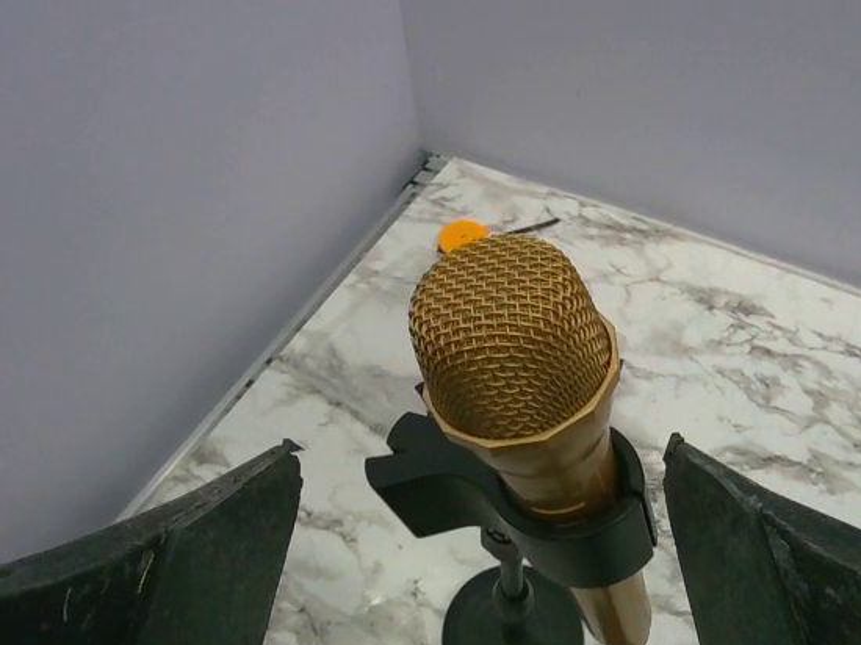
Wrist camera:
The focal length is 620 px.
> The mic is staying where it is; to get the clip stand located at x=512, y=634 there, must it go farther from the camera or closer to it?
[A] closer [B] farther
A
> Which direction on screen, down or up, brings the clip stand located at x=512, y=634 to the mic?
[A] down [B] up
B
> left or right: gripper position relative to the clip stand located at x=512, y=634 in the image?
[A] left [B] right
A
